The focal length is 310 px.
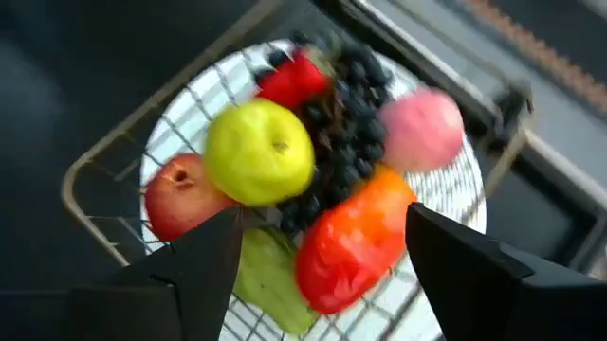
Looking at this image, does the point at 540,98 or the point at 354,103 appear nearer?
the point at 354,103

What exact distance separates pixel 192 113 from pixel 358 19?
0.231 meters

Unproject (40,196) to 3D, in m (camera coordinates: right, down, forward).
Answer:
(-0.270, 0.031, 0.315)

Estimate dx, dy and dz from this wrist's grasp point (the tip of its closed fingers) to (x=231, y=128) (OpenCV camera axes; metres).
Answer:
(-0.055, -0.043, 0.086)

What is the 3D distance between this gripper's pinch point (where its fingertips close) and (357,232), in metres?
0.107

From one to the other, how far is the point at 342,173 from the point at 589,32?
0.425m

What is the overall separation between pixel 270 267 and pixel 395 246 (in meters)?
0.099

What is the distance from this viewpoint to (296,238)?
0.250 metres

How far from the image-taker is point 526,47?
386mm

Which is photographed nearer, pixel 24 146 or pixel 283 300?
pixel 283 300

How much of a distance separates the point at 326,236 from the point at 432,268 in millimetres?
123

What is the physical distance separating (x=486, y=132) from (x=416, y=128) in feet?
0.512

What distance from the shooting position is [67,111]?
13.46 inches

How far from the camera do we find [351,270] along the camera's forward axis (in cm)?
20.3

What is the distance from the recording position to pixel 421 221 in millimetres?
93

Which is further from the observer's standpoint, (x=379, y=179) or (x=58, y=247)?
(x=58, y=247)

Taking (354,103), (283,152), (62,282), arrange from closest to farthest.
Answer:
(283,152) < (354,103) < (62,282)

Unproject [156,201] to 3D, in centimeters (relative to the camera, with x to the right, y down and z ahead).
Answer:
(-10.6, 2.5, 22.3)

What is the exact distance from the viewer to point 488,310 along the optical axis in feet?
0.215

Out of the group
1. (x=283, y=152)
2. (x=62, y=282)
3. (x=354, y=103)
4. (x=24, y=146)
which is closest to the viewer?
(x=283, y=152)

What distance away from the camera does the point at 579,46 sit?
390mm

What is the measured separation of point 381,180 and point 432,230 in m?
0.151

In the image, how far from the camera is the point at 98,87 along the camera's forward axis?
0.351 metres

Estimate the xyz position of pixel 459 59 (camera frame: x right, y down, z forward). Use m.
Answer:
(0.189, -0.130, 0.370)

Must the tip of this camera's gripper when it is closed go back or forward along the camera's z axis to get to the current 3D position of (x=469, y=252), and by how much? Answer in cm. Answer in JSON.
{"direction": "back", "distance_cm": 3.8}

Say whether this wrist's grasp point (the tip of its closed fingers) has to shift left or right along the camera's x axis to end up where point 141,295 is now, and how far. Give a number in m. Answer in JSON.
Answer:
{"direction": "left", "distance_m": 0.038}

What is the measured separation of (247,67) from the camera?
364mm
